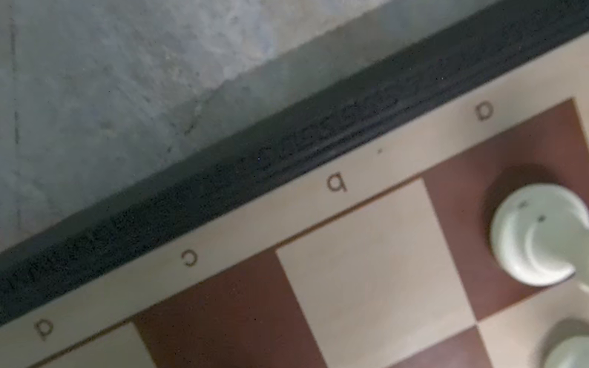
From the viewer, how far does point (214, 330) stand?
9.8cm

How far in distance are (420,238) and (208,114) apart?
0.050 m

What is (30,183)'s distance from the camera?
106mm

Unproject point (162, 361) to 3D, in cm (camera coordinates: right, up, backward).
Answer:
(-2.6, -3.3, -9.7)

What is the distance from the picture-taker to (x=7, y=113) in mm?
104

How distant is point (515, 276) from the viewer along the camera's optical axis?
0.315 ft

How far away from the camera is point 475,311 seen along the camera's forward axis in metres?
0.101

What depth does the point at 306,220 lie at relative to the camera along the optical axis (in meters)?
0.097

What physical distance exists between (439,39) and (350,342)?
5.8 cm

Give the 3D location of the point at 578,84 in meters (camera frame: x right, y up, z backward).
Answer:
(0.054, 0.017, -0.098)

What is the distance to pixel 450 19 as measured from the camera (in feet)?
0.353

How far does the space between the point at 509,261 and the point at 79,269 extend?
8.2cm

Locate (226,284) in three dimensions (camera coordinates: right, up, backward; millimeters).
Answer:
(-13, -19, -97)

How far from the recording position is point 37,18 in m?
0.102

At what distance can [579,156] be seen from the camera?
9.9cm

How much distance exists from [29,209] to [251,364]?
5.7cm

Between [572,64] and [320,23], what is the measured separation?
49 millimetres
